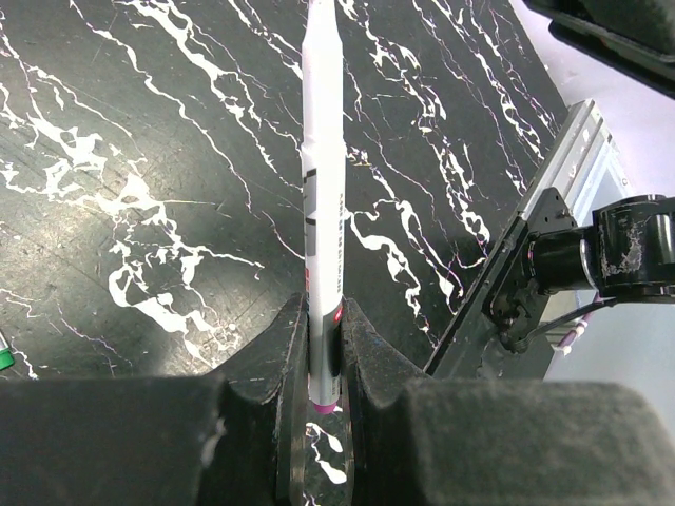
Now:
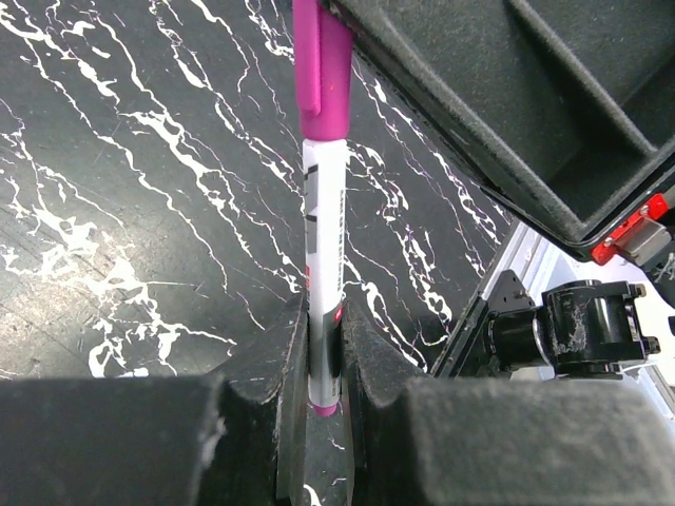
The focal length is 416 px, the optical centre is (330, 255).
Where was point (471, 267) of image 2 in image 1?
[512, 184]
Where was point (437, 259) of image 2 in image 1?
[475, 176]
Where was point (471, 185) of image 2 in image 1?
[516, 91]
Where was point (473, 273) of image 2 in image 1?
[513, 191]
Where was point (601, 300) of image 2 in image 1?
[665, 217]
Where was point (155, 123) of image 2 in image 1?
[158, 15]
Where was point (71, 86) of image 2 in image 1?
out of view
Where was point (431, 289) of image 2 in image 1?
[469, 208]
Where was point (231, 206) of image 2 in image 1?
[251, 114]
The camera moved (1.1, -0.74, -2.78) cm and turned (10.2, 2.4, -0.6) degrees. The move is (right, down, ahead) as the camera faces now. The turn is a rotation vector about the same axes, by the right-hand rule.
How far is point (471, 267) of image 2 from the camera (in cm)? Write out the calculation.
Match in image 1: (512, 184)
Lens distortion: small
Without the rotation = (512, 184) rotated by (-10.2, -2.4, 0.6) degrees = (490, 261)
Parallax in x = 490 - 471 = 19 px
Pixels from centre = 490 - 330 = 160 px
Depth = (focal length × move right - pixels from centre × move ahead) / parallax = (416 × 1.1 - 160 × (-2.78)) / 19 = (457.6 - (-444.8)) / 19 = 902.4 / 19 = 47.5 cm
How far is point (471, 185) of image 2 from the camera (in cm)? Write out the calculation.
Match in image 1: (516, 91)
Lens distortion: small
Without the rotation = (516, 91) rotated by (-10.2, -2.4, 0.6) degrees = (488, 175)
Parallax in x = 488 - 471 = 17 px
Pixels from centre = 488 - 330 = 158 px
Depth = (focal length × move right - pixels from centre × move ahead) / parallax = (416 × 1.1 - 158 × (-2.78)) / 17 = (457.6 - (-439.24)) / 17 = 896.84 / 17 = 52.8 cm
